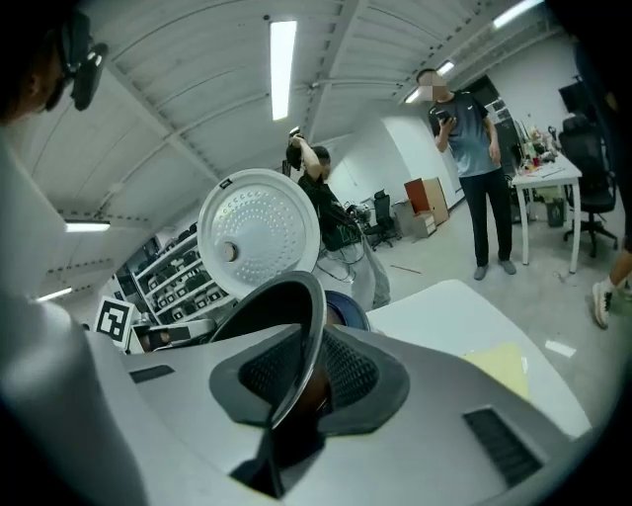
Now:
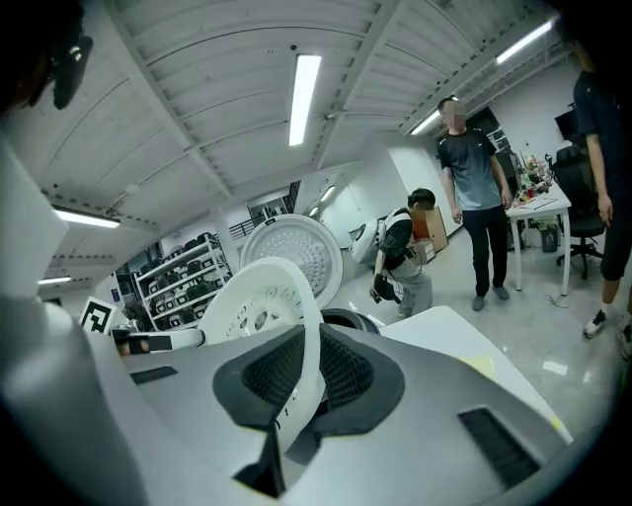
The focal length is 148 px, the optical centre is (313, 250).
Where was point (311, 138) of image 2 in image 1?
[297, 111]
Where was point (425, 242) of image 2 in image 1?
[425, 215]
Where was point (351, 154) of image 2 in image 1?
[342, 126]
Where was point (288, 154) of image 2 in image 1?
[274, 130]
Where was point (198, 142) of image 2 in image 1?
[177, 129]
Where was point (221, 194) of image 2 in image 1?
[209, 180]
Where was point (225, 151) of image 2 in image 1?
[207, 134]
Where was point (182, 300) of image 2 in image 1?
[182, 293]
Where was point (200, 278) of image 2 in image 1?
[197, 268]
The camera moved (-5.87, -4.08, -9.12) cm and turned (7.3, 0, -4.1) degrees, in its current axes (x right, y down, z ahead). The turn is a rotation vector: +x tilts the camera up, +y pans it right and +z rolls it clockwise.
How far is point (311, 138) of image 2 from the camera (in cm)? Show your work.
Same point in image 1: (297, 111)
Lens distortion: too large to triangulate
Estimated depth ≈ 230.6 cm
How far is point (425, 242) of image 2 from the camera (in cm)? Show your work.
Same point in image 1: (425, 215)
Lens distortion: too large to triangulate
Estimated depth ≈ 228.7 cm
